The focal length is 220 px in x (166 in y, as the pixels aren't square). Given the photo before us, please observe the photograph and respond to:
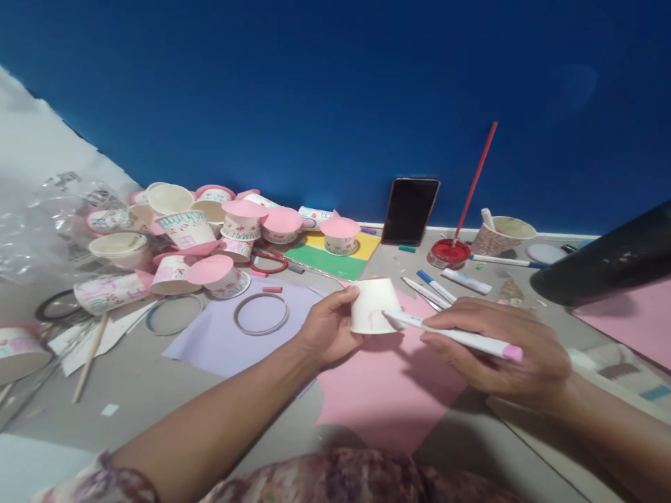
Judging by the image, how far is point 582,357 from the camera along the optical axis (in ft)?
0.95

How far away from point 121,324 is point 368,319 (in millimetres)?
390

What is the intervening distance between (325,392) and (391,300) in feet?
0.57

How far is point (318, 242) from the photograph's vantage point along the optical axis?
460 mm

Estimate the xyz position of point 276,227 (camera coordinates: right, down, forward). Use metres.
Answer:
(-0.103, -0.056, 0.386)

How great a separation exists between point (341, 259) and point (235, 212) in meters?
0.25

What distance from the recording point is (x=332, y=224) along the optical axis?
0.39 metres

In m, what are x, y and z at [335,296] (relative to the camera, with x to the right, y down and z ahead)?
(0.000, 0.069, 0.253)

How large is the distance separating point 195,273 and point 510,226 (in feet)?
1.75

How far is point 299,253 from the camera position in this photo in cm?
48.1

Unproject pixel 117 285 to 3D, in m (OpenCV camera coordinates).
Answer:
(-0.323, 0.066, 0.327)

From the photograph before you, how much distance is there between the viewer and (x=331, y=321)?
25.5 centimetres

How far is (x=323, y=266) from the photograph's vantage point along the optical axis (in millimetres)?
493

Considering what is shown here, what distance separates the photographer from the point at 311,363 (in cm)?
25.2

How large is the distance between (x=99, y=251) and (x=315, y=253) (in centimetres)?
34.0

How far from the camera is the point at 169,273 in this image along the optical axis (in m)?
0.34

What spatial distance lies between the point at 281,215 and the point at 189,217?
0.14 m

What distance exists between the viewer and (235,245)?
0.38 metres
